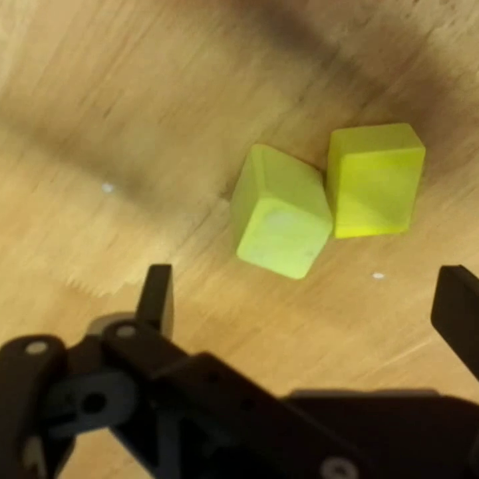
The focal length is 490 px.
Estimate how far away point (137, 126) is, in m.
0.171
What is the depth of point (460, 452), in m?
0.081
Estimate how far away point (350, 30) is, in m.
0.151
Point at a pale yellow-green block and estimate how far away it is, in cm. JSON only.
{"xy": [279, 203], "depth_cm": 15.5}
